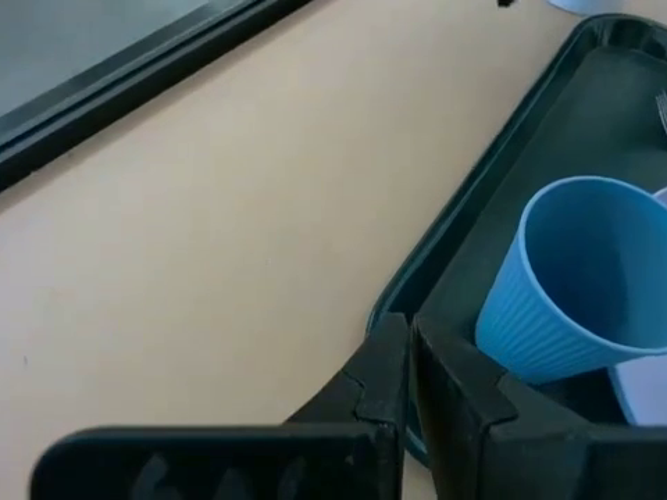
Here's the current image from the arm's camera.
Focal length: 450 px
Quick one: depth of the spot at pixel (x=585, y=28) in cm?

42.2cm

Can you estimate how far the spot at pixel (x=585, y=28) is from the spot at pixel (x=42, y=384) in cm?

52.7cm

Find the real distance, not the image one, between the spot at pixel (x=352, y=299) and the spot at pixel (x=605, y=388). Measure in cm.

16.3cm

